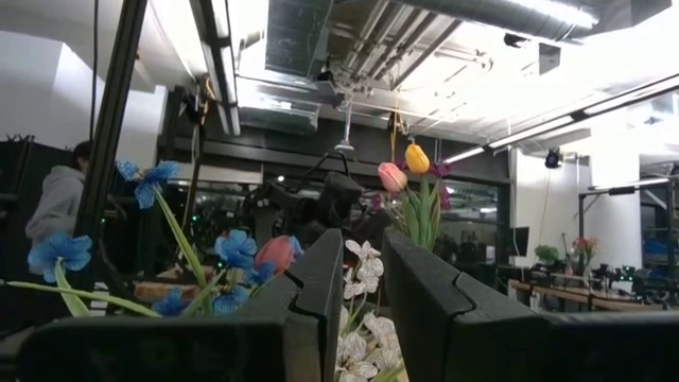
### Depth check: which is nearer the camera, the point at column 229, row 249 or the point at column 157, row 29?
the point at column 229, row 249

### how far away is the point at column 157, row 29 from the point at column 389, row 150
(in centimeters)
323 centimeters

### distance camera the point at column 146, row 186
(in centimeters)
21 centimeters

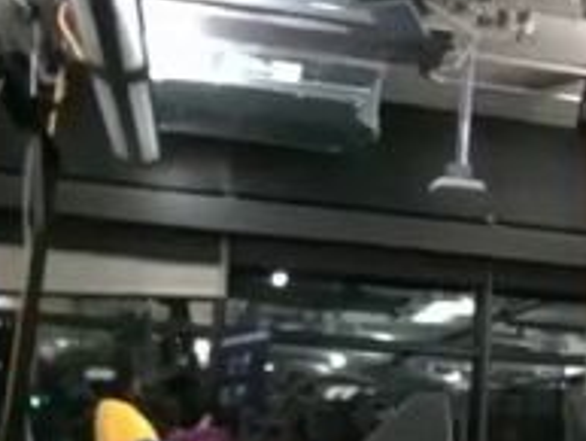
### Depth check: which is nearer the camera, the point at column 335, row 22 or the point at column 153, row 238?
the point at column 335, row 22

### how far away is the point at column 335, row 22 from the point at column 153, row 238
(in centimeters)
174 centimeters

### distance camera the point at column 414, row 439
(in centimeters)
9 centimeters

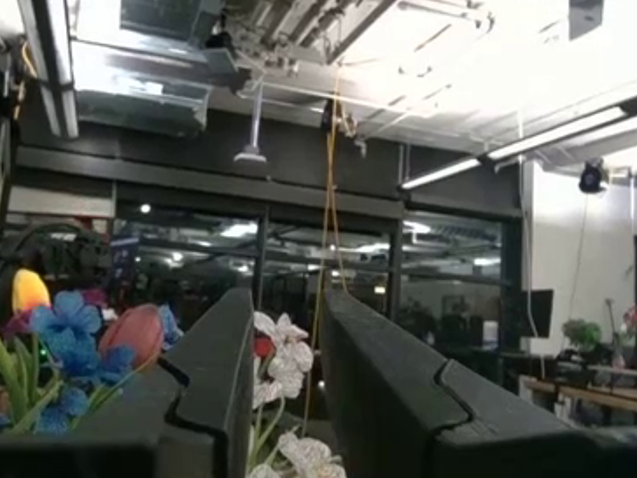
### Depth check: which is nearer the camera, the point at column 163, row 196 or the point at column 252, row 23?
the point at column 252, row 23

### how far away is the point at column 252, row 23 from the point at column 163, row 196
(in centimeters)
189 centimeters

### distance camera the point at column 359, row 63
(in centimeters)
401 centimeters

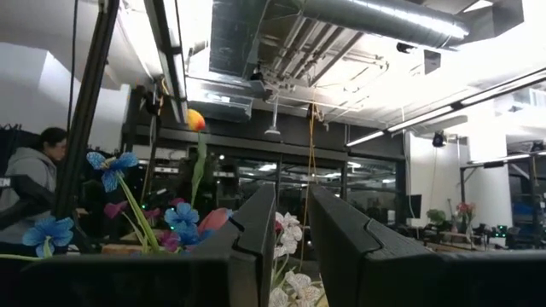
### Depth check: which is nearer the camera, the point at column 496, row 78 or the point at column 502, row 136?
the point at column 496, row 78

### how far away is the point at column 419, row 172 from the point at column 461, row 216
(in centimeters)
167 centimeters

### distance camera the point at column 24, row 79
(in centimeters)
295 centimeters

